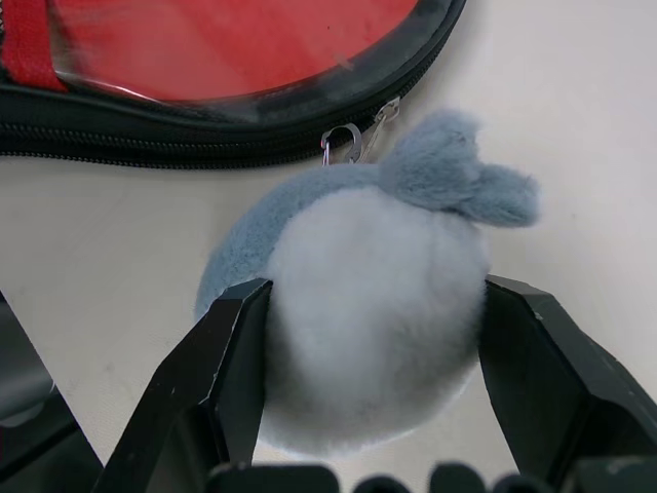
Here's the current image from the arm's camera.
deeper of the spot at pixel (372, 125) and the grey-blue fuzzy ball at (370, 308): The spot at pixel (372, 125).
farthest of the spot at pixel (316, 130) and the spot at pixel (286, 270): The spot at pixel (316, 130).
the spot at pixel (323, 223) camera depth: 8.9 cm.
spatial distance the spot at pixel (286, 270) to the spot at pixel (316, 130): 9.2 cm.
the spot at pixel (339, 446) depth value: 8.7 cm.
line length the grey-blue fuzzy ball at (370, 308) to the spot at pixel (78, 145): 12.9 cm.
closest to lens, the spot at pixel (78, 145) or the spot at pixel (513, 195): The spot at pixel (513, 195).
